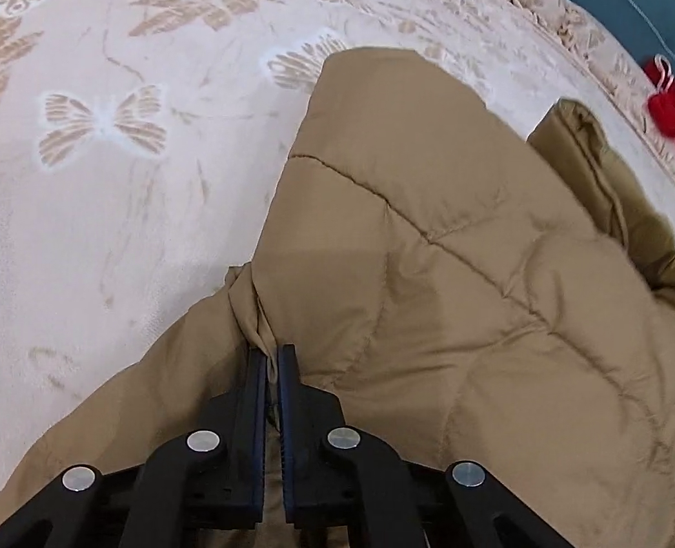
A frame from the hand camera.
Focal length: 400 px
What distance separates the pale pink butterfly-print cover near (10, 140) from the camera? I'd say 116 mm.
